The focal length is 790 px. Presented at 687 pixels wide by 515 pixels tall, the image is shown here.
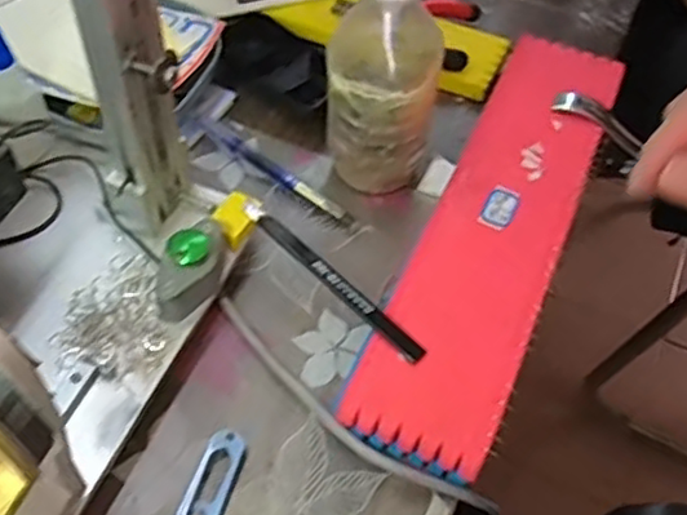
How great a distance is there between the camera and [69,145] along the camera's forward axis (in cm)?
50.4

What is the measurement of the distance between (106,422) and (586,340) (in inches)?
39.80

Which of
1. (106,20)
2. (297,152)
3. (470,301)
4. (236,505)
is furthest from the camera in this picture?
(297,152)

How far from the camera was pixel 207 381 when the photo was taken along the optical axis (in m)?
0.445

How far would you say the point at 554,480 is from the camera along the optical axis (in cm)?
106.1

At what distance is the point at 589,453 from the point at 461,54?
2.314ft

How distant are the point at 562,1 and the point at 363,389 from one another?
0.408 meters

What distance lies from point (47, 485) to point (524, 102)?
0.398 metres

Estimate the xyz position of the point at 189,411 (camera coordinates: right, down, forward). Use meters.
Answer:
(-0.085, 0.084, 0.434)

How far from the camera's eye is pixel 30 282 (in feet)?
1.525

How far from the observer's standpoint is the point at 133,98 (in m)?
0.398

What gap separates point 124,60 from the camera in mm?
378

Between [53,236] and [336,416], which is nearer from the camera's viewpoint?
[336,416]

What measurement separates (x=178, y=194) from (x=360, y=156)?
119 mm

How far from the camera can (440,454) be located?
1.332 ft

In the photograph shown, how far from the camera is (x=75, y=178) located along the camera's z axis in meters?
0.499

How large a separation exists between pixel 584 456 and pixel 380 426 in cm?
77.3

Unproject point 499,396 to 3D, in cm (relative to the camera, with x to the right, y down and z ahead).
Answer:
(8.2, 7.4, 42.3)

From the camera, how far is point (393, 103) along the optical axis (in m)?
0.459

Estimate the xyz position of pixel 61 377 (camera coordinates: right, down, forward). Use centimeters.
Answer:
(-14.8, 6.3, 41.5)

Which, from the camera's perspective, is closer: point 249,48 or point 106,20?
point 106,20

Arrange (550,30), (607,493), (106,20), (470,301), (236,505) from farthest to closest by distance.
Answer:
(607,493) → (550,30) → (470,301) → (236,505) → (106,20)

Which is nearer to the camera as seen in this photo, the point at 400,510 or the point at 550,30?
the point at 400,510
